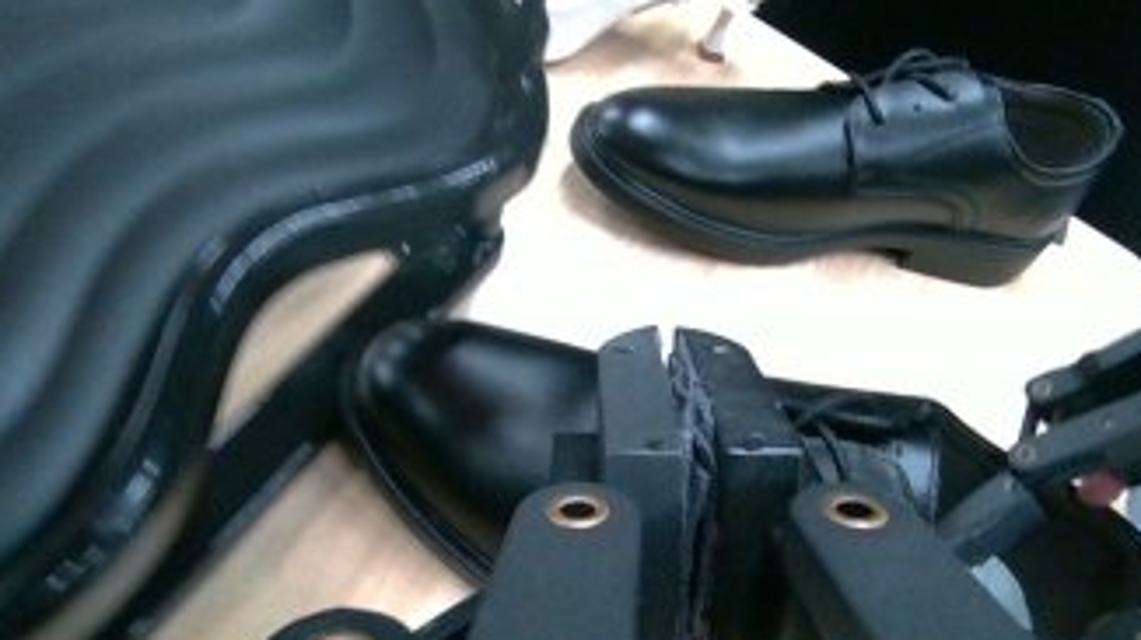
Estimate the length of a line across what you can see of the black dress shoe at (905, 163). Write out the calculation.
True size ≈ 26.8 cm
Edge pixels: (576, 130), (1091, 183)
Size in pixels = √((1091 − 576)² + (183 − 130)²) = 518 px
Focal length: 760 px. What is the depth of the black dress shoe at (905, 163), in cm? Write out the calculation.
Distance from the camera = focal length × true size / size in pixels = 760 × 26.8 / 518 = 39.3 cm
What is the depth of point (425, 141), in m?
0.24
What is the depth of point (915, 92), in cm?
35.9
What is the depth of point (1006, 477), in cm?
22.6
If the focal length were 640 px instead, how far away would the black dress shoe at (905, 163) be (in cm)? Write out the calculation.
Distance from the camera = focal length × true size / size in pixels = 640 × 26.8 / 518 = 33.1 cm
